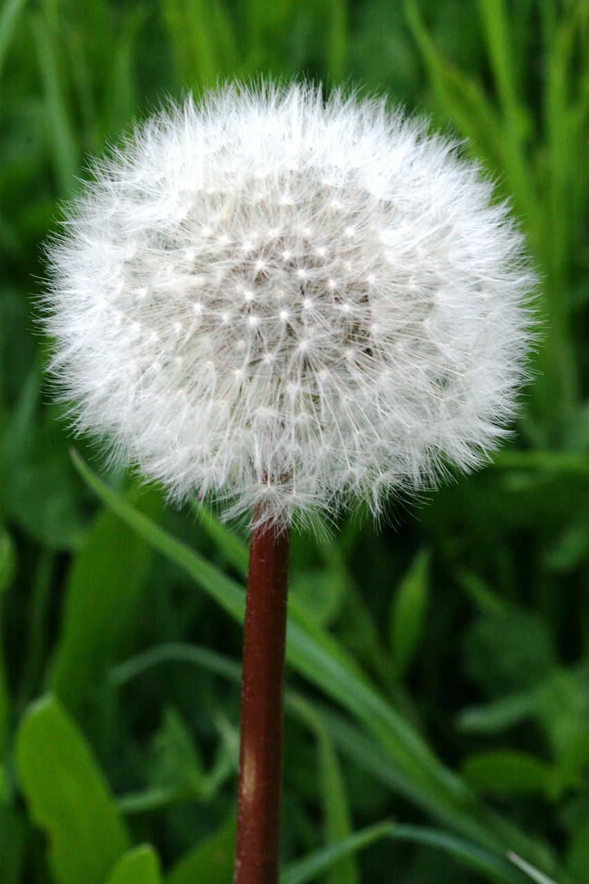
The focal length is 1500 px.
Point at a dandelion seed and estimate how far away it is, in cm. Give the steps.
Position in the image: (355, 340)
Edge pixels: (51, 272), (529, 332)
Size in the image = sqrt((529 - 51)^2 + (332 - 272)^2) = 482 px
True size: about 4.3 cm
Depth = focal length * true size / size in the image = 1500 * 4.3 / 482 = 13.4 cm
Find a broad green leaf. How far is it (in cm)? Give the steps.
Position in the image: (101, 600)
Edge pixels: (65, 704), (141, 491)
Size in the image = sqrt((141 - 65)^2 + (704 - 491)^2) = 226 px
True size: about 2.7 cm
Depth = focal length * true size / size in the image = 1500 * 2.7 / 226 = 17.9 cm
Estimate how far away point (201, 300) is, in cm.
13.0
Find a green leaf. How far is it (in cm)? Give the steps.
Position in the image: (335, 684)
Edge pixels: (73, 457), (547, 860)
Size in the image = sqrt((547 - 73)^2 + (860 - 457)^2) = 622 px
True size: about 6.9 cm
Depth = focal length * true size / size in the image = 1500 * 6.9 / 622 = 16.6 cm
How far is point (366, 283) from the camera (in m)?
0.130
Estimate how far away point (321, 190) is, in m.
0.134
